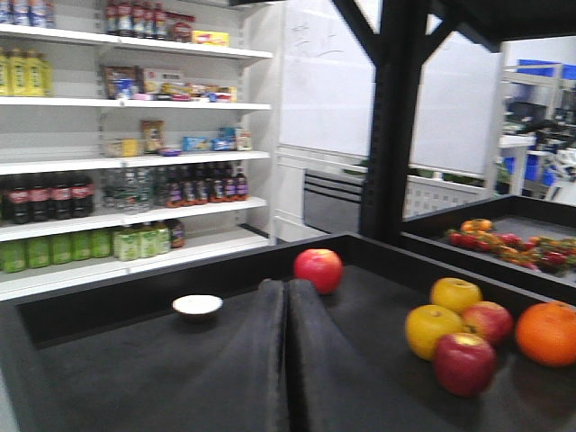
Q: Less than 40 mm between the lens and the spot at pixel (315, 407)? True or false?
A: False
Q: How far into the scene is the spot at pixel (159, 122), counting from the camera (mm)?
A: 2542 mm
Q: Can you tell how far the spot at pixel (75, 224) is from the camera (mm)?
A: 2165 mm
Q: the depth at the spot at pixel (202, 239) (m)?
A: 2.78 m
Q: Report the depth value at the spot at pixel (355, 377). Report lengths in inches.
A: 3 in
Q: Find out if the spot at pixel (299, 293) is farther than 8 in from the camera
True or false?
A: False
